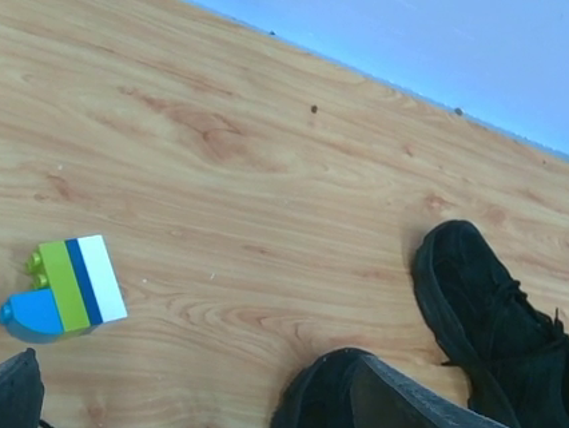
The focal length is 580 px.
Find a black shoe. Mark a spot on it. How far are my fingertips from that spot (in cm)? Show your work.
Where the fingertips would meet: at (196, 365), depth ≈ 14.9 cm
Black shoe: at (504, 341), depth ≈ 56.1 cm
Ahead = object depth - fingertip depth = 56.1 - 14.9 = 41.2 cm
Right of the fingertips ≈ 29.7 cm
Down from the fingertips ≈ 2.6 cm
Straight-line distance = √(ahead² + right² + down²) = √(41.2² + 29.7² + 2.6²) = 50.9 cm
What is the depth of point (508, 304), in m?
0.566
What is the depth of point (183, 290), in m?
0.479
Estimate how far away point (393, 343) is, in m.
0.583
